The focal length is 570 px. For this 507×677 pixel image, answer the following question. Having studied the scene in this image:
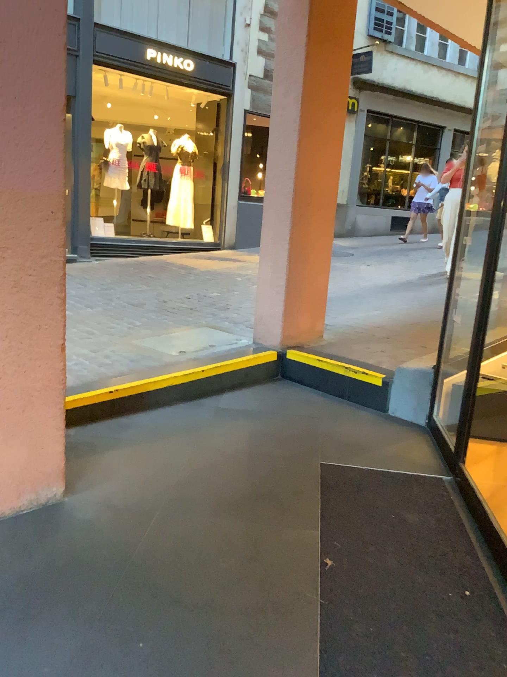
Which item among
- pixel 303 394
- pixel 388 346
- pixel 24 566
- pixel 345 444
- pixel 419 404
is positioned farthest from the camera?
pixel 388 346

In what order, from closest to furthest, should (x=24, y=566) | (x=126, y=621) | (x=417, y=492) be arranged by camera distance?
(x=126, y=621)
(x=24, y=566)
(x=417, y=492)

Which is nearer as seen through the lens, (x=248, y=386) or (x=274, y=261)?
(x=248, y=386)

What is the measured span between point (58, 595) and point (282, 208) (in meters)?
2.84

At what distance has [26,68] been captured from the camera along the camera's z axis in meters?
1.74

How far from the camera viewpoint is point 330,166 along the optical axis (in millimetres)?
3803

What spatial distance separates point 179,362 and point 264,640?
225cm

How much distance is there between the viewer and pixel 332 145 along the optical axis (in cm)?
377

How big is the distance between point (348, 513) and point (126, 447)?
3.51 feet

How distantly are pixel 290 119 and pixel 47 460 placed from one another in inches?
103

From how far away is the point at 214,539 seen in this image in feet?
6.38

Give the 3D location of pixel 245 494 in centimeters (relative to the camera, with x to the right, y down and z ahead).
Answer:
(-3, 66, 227)

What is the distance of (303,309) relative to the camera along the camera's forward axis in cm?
402

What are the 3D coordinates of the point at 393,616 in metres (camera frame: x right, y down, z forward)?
(0.40, 0.82, 1.62)

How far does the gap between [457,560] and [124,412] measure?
1799mm

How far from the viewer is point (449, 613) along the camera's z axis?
5.43ft

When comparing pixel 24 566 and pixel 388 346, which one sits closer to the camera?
pixel 24 566

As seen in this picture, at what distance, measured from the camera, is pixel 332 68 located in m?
3.69

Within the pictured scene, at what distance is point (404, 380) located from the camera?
10.7 feet

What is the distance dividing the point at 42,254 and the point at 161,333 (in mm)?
2391

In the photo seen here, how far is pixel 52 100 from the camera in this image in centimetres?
180

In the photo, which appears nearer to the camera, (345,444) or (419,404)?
(345,444)

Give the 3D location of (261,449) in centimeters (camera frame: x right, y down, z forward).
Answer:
(4, 57, 272)
